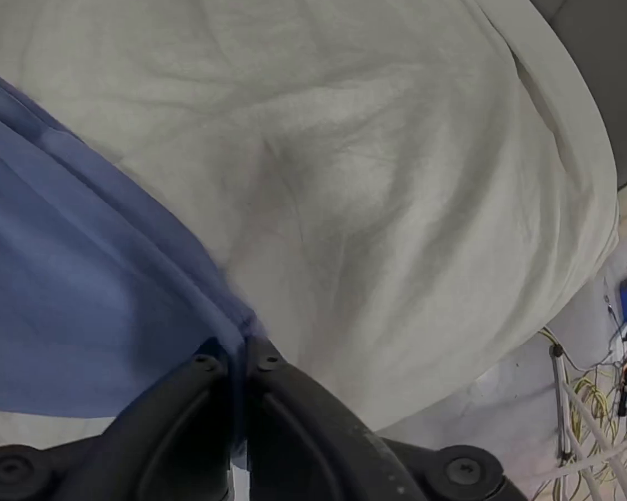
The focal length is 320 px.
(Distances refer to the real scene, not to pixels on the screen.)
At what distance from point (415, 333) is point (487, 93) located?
6.37 inches

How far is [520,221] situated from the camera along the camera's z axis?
163 mm

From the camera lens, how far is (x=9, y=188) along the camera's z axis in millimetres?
104

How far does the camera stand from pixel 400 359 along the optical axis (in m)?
0.13

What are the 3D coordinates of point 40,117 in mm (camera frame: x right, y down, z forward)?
(-145, -68, 114)

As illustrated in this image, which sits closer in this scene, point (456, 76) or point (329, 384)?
point (329, 384)

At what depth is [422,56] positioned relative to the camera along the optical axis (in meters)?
0.17

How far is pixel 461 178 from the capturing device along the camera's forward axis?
158mm

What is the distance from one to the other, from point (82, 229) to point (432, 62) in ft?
0.73

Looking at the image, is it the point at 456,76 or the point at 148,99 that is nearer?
the point at 148,99

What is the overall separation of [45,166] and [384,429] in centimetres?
20.1

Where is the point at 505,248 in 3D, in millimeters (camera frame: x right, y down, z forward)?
(106, 2, 156)

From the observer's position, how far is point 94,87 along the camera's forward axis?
127 mm

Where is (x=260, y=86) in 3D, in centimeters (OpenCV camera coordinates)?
(-2.5, -8.4, 14.6)

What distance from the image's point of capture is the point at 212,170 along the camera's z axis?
0.13 metres

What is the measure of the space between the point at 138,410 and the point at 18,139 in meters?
0.15

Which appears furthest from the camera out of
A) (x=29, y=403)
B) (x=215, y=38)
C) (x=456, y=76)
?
(x=456, y=76)

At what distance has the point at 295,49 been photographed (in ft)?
0.52

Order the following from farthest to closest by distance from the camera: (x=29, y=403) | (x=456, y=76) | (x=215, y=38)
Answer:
1. (x=456, y=76)
2. (x=215, y=38)
3. (x=29, y=403)

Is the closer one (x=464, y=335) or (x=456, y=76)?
(x=464, y=335)

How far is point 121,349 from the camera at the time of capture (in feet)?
0.38

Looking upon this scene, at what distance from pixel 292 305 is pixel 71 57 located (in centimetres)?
19.5

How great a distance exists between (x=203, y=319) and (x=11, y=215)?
0.11 m
